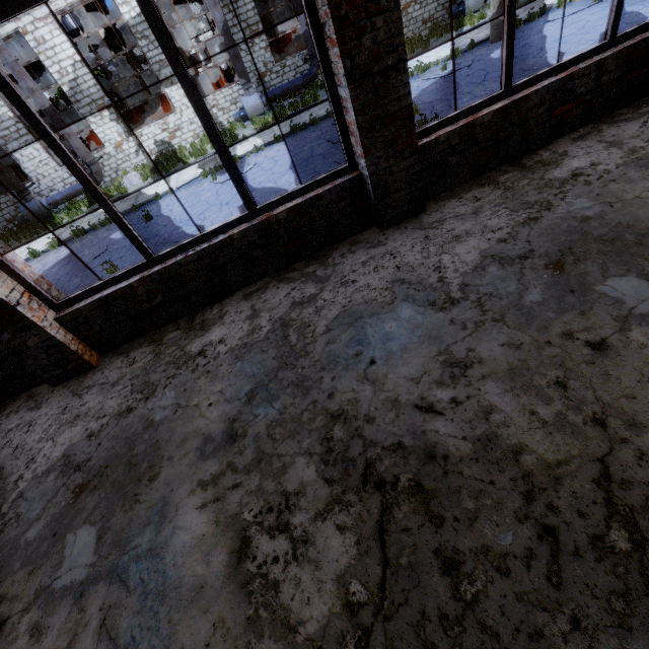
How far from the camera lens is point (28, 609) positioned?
2227mm

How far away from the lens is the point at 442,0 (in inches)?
731

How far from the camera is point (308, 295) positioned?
11.8ft

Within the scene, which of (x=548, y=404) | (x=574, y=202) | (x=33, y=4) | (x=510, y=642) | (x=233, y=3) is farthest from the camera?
(x=233, y=3)

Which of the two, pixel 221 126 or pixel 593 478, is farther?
pixel 221 126

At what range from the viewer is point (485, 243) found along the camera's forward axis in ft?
10.6

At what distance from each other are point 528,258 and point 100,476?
4.24 meters

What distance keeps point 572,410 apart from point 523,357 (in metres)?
0.45

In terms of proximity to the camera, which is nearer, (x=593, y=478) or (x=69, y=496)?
(x=593, y=478)

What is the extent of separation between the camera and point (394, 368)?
8.48ft

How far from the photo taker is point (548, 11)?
13453mm

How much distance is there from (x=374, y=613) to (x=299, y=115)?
18182mm

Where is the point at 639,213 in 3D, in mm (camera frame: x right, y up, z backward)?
(2761, 974, -2846)

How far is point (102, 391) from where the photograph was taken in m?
3.65

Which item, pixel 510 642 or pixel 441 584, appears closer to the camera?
pixel 510 642

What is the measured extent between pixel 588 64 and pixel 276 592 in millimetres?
5793

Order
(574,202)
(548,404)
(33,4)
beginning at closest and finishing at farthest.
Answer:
(548,404)
(33,4)
(574,202)

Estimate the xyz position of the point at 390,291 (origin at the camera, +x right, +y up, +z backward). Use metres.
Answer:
(0.66, 0.33, -3.21)

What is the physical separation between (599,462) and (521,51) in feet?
48.0

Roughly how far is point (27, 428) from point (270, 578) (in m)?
3.50

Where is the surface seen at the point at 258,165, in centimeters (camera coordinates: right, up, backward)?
(-247, 590, -1206)

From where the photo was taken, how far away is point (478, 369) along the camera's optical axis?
234cm

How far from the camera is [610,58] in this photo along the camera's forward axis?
3682 mm
